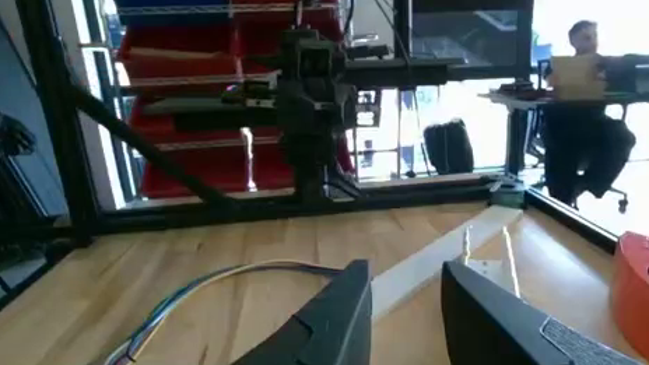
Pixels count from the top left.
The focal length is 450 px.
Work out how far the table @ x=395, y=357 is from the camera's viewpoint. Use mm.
366
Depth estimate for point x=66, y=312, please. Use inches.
19.1
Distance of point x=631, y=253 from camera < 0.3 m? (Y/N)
N
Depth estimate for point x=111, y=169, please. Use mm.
756
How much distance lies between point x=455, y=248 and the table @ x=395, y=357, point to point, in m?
0.224
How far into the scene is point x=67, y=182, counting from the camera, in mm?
677
